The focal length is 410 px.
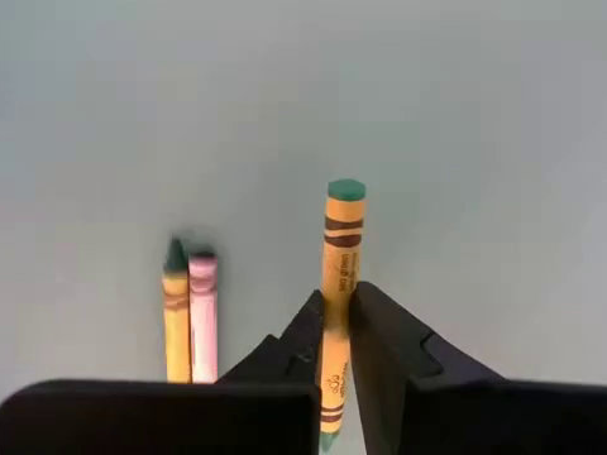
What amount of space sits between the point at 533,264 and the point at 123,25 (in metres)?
0.139

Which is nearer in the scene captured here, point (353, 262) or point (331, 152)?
point (353, 262)

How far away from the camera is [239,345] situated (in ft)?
0.455

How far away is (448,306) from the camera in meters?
0.135

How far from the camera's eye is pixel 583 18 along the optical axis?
109mm

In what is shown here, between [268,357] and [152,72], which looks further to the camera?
[152,72]

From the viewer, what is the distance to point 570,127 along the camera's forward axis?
118mm

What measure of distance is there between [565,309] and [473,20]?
9.4 cm

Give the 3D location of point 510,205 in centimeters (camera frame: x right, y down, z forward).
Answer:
(6.1, -0.7, 12.5)

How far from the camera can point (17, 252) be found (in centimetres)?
12.8

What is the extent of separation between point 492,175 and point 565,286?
0.150 feet

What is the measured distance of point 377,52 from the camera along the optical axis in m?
0.111

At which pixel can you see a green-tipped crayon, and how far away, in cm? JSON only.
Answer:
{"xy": [340, 273], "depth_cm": 9.4}

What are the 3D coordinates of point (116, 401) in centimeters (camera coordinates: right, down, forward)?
(-1.6, 1.5, 3.3)

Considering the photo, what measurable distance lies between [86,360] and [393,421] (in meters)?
0.119

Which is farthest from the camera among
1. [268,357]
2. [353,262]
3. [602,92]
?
[602,92]

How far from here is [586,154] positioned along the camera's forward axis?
0.395ft

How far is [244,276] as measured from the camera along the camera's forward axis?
0.131 meters
